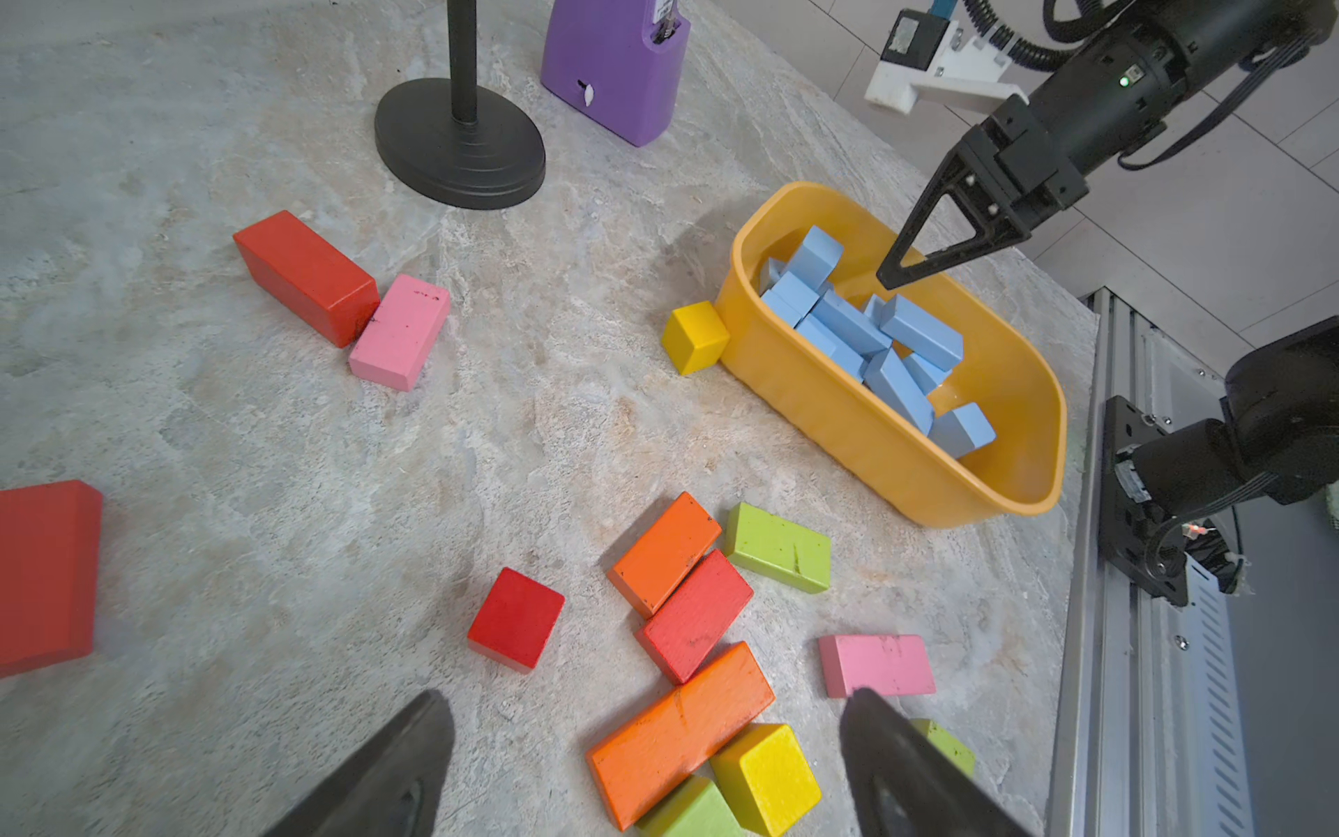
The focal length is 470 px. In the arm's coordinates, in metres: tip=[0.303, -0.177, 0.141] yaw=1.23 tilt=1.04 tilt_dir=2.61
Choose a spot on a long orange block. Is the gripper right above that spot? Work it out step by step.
Long orange block: at (648, 757)
Spot straight below the gripper: (565, 720)
Gap right in the picture ≈ 0.034 m
Gap up in the picture ≈ -0.012 m
Picture right, in the arm's axes = (cos(yaw), sin(yaw)) = (cos(1.23), sin(1.23)) = (0.334, 0.942)
Picture up, in the arm's axes = (-sin(yaw), cos(yaw)) = (-0.942, 0.334)
Move = gap right × picture right + gap up × picture up = 0.034 × (0.334, 0.942) + (-0.012) × (-0.942, 0.334) = (0.023, 0.028) m
New position = tip + move = (0.303, -0.177) + (0.023, 0.028) = (0.326, -0.149) m
Distance to move = √(0.023² + 0.028²) = 0.036 m
Lined up (within 0.02 m)? 0.036 ≥ 0.02, so no
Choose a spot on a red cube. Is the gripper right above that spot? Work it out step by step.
Red cube: at (518, 614)
Spot straight below the gripper: (565, 720)
Gap right in the picture ≈ -0.026 m
Gap up in the picture ≈ 0.033 m
Picture right, in the arm's axes = (cos(yaw), sin(yaw)) = (cos(1.23), sin(1.23)) = (0.334, 0.942)
Picture up, in the arm's axes = (-sin(yaw), cos(yaw)) = (-0.942, 0.334)
Move = gap right × picture right + gap up × picture up = -0.026 × (0.334, 0.942) + 0.033 × (-0.942, 0.334) = (-0.040, -0.013) m
New position = tip + move = (0.303, -0.177) + (-0.040, -0.013) = (0.263, -0.190) m
Distance to move = √((-0.040)² + (-0.013)²) = 0.042 m
Lined up (within 0.02 m)? 0.042 ≥ 0.02, so no
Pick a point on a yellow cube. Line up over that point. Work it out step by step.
Yellow cube: at (694, 338)
Spot straight below the gripper: (565, 720)
Gap right in the picture ≈ 0.056 m
Gap up in the picture ≈ 0.185 m
Picture right, in the arm's axes = (cos(yaw), sin(yaw)) = (cos(1.23), sin(1.23)) = (0.334, 0.942)
Picture up, in the arm's axes = (-sin(yaw), cos(yaw)) = (-0.942, 0.334)
Move = gap right × picture right + gap up × picture up = 0.056 × (0.334, 0.942) + 0.185 × (-0.942, 0.334) = (-0.156, 0.115) m
New position = tip + move = (0.303, -0.177) + (-0.156, 0.115) = (0.147, -0.062) m
Distance to move = √((-0.156)² + 0.115²) = 0.194 m
Lined up before moving (within 0.02 m)? 0.194 ≥ 0.02, so no
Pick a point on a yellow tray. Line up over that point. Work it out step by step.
Yellow tray: at (946, 492)
Spot straight below the gripper: (565, 720)
Gap right in the picture ≈ 0.208 m
Gap up in the picture ≈ 0.108 m
Picture right, in the arm's axes = (cos(yaw), sin(yaw)) = (cos(1.23), sin(1.23)) = (0.334, 0.942)
Picture up, in the arm's axes = (-sin(yaw), cos(yaw)) = (-0.942, 0.334)
Move = gap right × picture right + gap up × picture up = 0.208 × (0.334, 0.942) + 0.108 × (-0.942, 0.334) = (-0.032, 0.232) m
New position = tip + move = (0.303, -0.177) + (-0.032, 0.232) = (0.271, 0.055) m
Distance to move = √((-0.032)² + 0.232²) = 0.234 m
Lined up before moving (within 0.02 m)? 0.234 ≥ 0.02, so no
